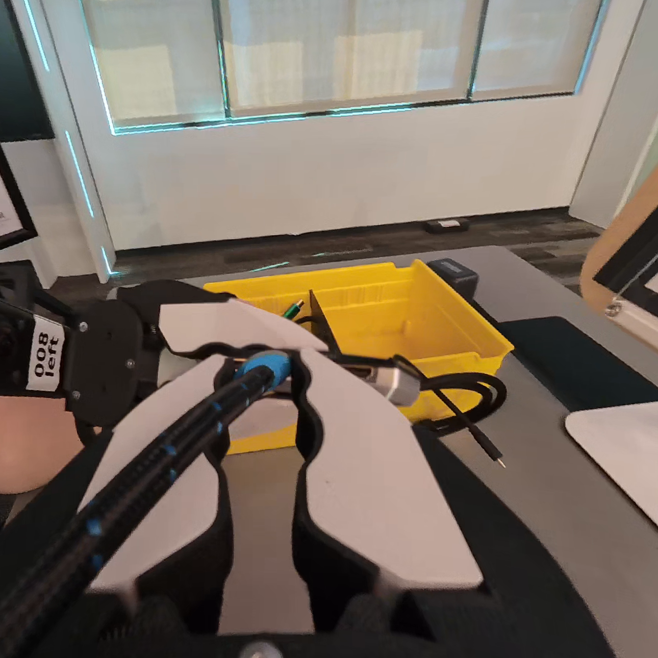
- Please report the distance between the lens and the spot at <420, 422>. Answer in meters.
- about 0.435 m
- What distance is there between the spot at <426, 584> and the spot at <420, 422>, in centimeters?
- about 38.6 cm
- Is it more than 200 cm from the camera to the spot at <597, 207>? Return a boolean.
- true
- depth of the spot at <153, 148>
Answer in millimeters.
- about 2565 mm
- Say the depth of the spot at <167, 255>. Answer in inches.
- about 109.8 in
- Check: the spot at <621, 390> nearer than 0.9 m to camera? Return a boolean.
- true
